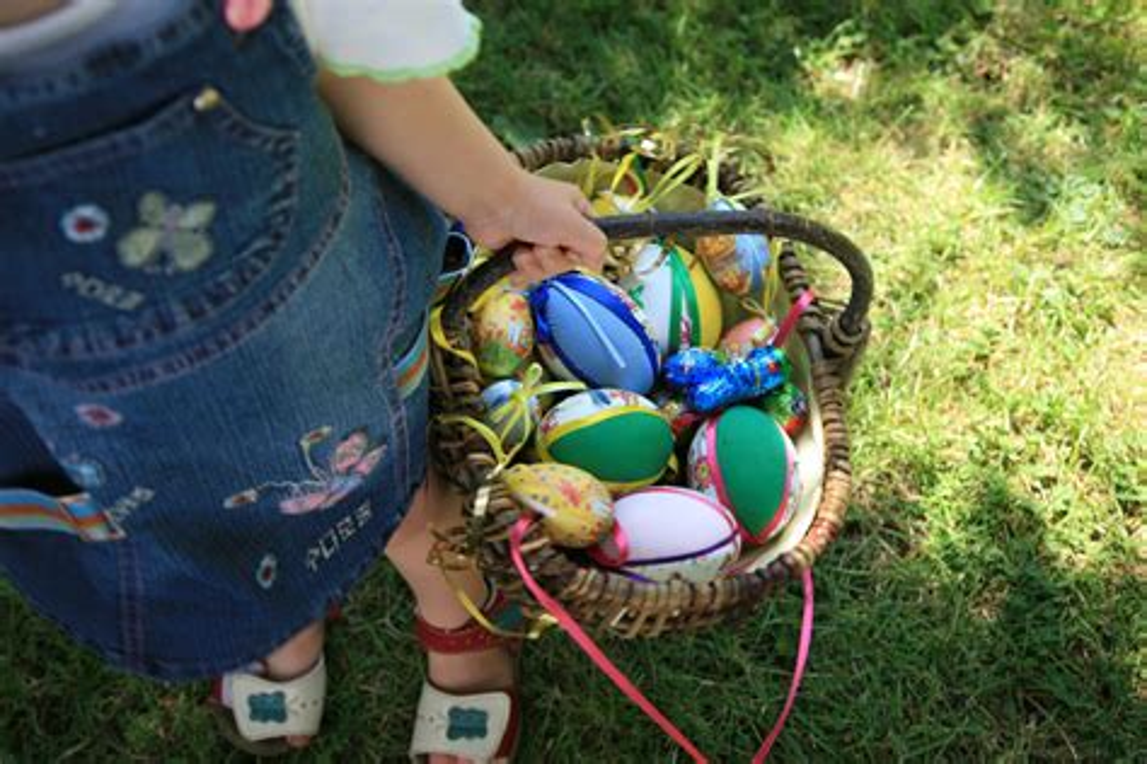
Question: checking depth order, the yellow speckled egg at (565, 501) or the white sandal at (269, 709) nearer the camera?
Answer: Should be the yellow speckled egg.

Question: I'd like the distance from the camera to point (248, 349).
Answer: 82 centimetres or so.

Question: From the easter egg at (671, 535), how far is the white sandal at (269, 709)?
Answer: It comes to 30 centimetres.

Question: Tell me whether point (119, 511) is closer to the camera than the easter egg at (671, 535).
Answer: Yes.

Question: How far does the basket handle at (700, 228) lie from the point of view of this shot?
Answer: About 99 centimetres.

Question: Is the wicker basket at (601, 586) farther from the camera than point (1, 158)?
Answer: Yes.

